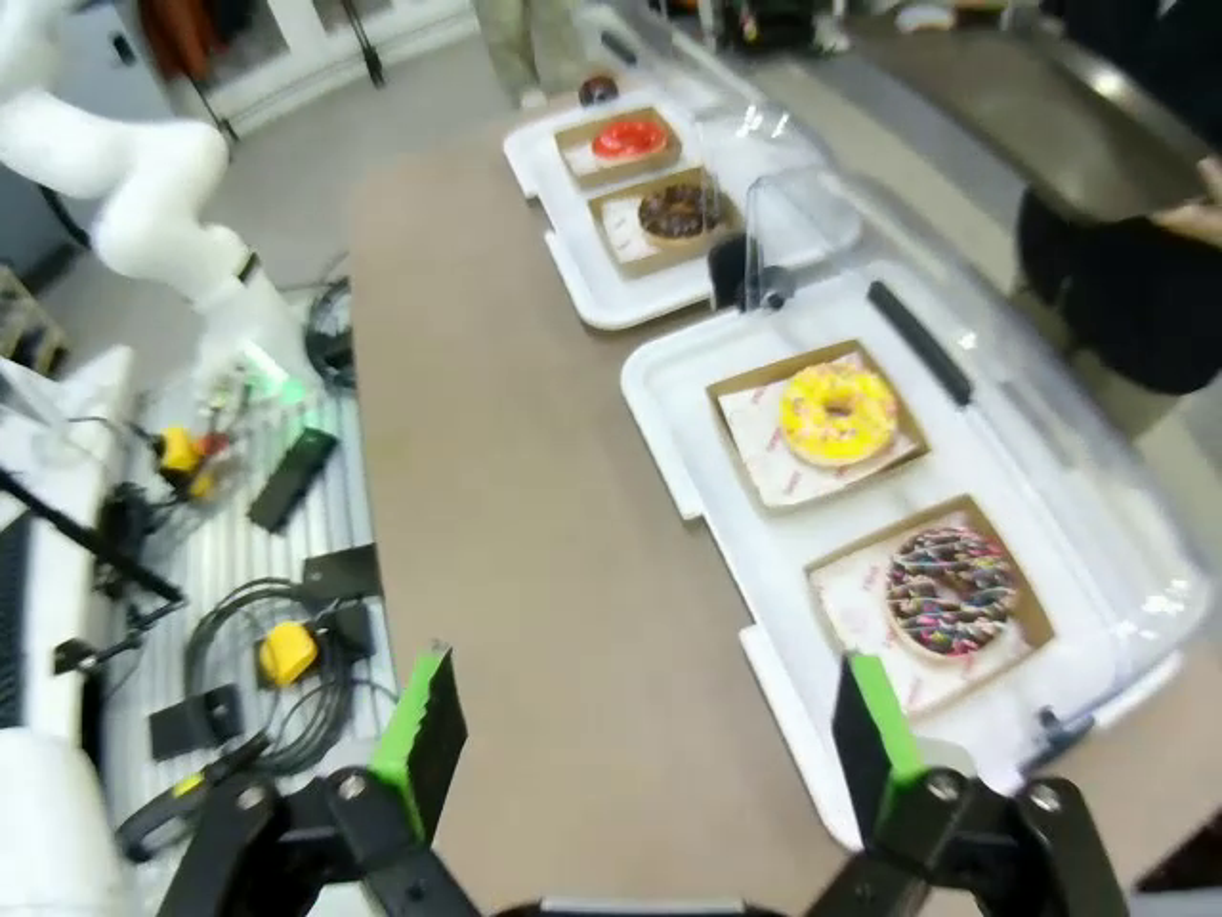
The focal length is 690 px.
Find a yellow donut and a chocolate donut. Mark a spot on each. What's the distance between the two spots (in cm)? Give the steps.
Yellow donut: at (837, 409), depth ~ 54.2 cm
Chocolate donut: at (951, 597), depth ~ 41.8 cm
Difference across the image ~ 14.1 cm
Depth difference = 54.2 - 41.8 = 12.4 cm
Straight-line distance = sqrt(difference across the image**2 + depth difference**2) = sqrt(14.1**2 + 12.4**2) = 18.8 cm
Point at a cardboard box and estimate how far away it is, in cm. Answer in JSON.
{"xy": [778, 371], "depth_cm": 56.9}
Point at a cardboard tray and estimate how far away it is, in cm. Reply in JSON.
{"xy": [579, 134], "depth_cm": 84.9}
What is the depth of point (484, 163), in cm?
90.5
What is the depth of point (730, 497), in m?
0.53
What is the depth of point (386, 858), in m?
0.08
